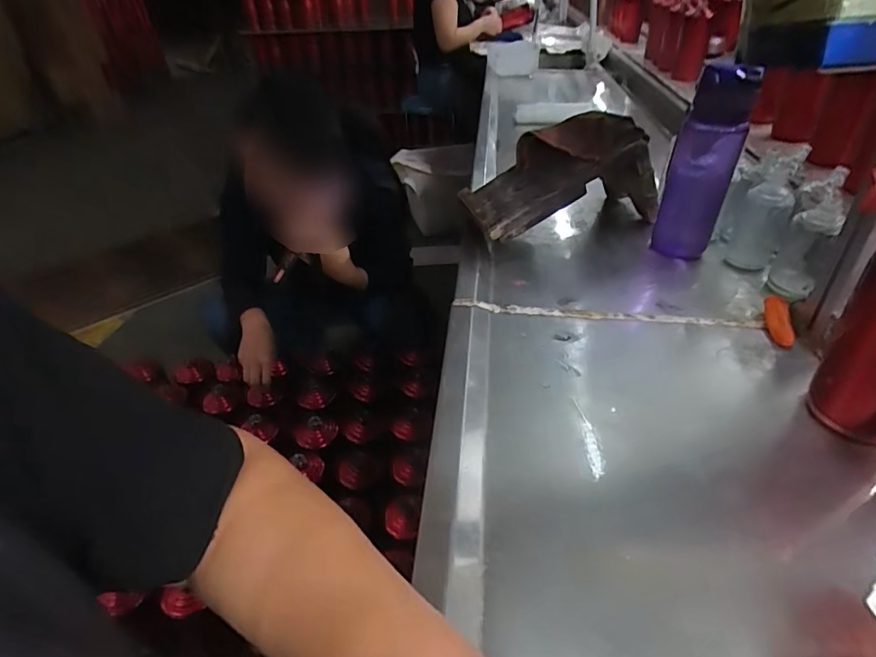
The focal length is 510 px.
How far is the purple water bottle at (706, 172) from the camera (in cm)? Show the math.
Edge pixels: (736, 63), (671, 257)
Physical size ~ 25.1 cm
Size in the image = sqrt((736 - 671)**2 + (257 - 63)**2) = 205 px
Depth = focal length * physical size / size in the image = 510 * 25.1 / 205 = 62.4 cm
